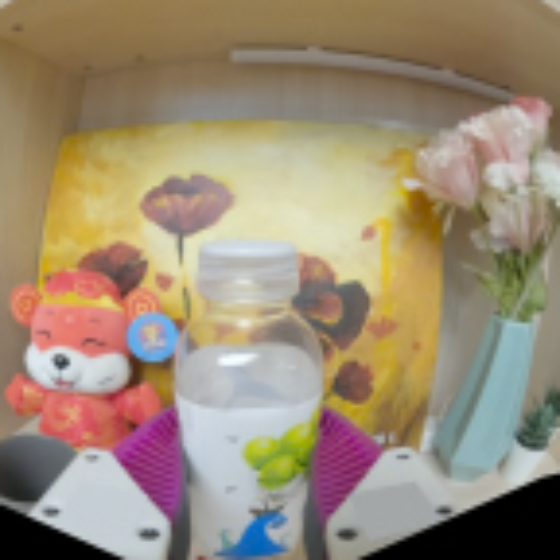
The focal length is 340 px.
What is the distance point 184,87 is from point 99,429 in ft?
1.41

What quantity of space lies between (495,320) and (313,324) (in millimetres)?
201

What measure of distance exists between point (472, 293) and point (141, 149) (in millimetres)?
479

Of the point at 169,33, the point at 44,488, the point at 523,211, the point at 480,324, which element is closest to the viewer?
the point at 44,488

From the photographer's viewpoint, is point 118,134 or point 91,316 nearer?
point 91,316

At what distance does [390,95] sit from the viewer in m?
0.38

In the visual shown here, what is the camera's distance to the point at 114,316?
29.5 centimetres

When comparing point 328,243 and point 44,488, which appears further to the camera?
point 328,243

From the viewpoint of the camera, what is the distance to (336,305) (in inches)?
13.87

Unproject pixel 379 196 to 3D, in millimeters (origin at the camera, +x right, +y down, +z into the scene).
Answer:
(110, -90, 356)

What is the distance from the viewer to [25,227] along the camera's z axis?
0.34 meters

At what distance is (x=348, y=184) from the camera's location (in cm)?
35.8

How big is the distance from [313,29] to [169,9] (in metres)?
0.16

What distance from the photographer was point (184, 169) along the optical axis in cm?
36.7

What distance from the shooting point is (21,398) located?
262 mm

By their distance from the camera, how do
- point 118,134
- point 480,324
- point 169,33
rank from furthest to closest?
point 480,324 → point 118,134 → point 169,33

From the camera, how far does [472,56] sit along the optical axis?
0.29 meters

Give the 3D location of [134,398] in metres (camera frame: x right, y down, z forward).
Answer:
(-0.139, 0.118, 0.296)

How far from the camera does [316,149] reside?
36.1cm

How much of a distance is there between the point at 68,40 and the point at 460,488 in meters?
0.71

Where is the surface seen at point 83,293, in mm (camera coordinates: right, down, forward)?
(-185, 14, 284)

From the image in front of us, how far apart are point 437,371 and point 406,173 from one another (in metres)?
0.28

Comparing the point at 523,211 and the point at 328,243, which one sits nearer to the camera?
the point at 523,211
